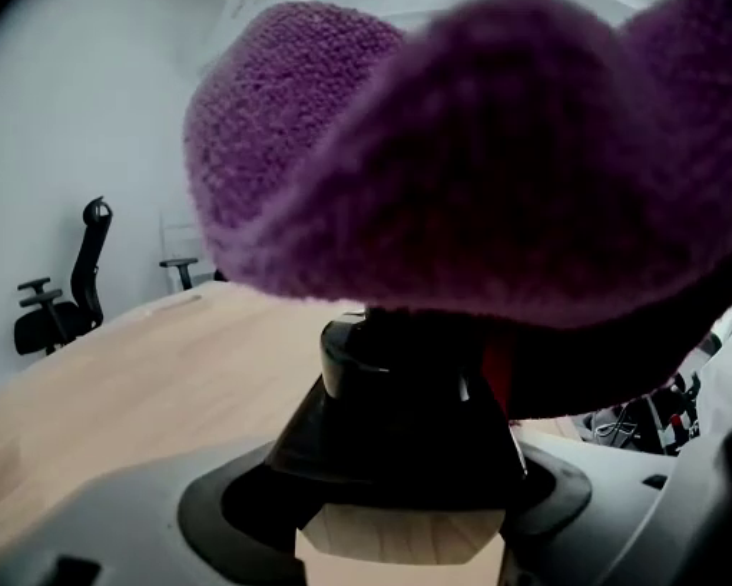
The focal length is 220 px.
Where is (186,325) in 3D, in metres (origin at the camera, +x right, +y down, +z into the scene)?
(-0.308, 0.048, 0.318)

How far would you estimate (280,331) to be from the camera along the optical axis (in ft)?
1.14

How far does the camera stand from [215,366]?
0.25 m

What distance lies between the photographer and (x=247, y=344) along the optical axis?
0.988 feet

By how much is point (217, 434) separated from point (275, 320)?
233 millimetres

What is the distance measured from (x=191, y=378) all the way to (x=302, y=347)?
15.8cm

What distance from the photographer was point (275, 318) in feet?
1.25

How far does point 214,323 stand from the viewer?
339 millimetres

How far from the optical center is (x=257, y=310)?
40.4 centimetres

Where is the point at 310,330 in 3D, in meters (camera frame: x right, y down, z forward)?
(-0.096, 0.062, 0.363)

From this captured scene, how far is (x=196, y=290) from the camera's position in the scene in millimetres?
455

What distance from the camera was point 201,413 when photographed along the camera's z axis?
0.594 feet

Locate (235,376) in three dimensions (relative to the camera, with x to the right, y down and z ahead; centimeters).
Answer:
(-16.5, 9.9, 24.0)

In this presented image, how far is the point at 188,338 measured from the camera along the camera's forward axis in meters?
0.29
